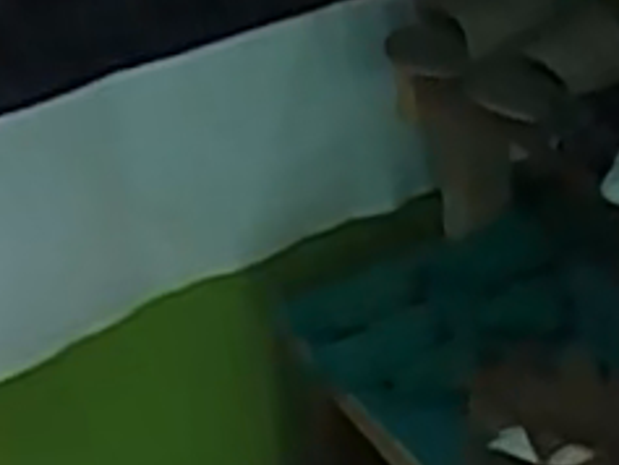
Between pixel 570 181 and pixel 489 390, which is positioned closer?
pixel 489 390

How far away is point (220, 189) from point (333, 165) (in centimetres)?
10.0

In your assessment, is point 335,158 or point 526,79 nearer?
point 526,79

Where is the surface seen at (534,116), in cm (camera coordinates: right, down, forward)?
(17.4, -9.0, 116.2)

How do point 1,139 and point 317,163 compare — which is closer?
point 1,139

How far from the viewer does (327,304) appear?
1335mm

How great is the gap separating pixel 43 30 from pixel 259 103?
18.3 centimetres

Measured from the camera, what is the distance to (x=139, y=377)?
1308mm

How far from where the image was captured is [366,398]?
1267 millimetres

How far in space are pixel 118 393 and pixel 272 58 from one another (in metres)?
0.323

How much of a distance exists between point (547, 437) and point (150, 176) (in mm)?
389

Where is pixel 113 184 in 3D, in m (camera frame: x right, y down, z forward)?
(-0.157, -0.039, 1.238)

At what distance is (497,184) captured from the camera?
1352 millimetres

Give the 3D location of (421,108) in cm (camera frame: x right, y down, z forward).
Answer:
(9.2, -10.2, 124.2)

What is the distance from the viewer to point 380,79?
1230mm

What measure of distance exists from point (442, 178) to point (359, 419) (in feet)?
0.747

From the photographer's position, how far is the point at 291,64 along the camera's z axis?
3.991 ft

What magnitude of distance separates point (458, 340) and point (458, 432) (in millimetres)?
97

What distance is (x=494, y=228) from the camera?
1.373m

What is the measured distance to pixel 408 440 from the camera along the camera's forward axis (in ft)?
4.076

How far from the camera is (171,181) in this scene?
126.2 cm
